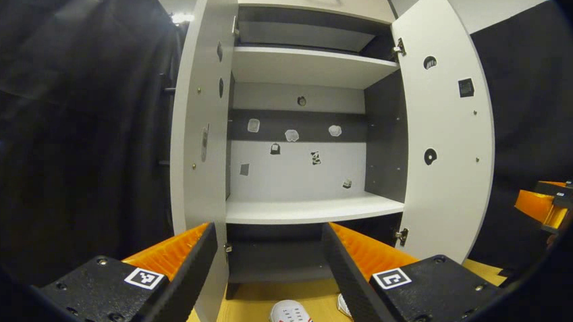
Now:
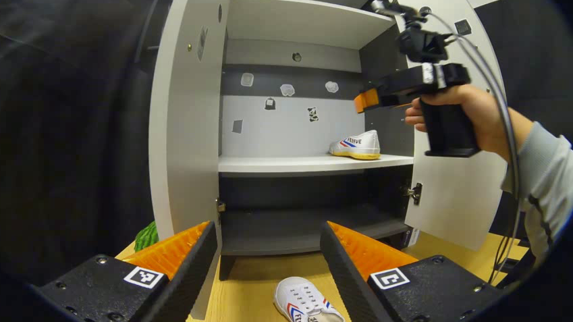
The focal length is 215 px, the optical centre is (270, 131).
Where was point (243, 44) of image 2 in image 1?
[249, 88]
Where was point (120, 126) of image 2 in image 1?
[134, 161]
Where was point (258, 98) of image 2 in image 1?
[264, 144]
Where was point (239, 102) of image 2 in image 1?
[246, 147]
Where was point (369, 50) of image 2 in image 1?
[373, 91]
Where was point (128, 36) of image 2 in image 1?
[137, 73]
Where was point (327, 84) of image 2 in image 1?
[331, 128]
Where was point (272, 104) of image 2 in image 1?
[277, 149]
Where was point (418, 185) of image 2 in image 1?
[404, 230]
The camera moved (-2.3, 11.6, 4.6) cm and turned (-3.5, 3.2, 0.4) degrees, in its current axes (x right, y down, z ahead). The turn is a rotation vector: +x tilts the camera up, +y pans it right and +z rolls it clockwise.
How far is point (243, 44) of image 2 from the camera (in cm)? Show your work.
Same point in image 1: (249, 88)
Lens distortion: too large to triangulate
Depth ≈ 65.5 cm
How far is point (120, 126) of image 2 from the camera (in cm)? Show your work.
Same point in image 1: (134, 161)
Lens distortion: too large to triangulate
Depth ≈ 65.1 cm
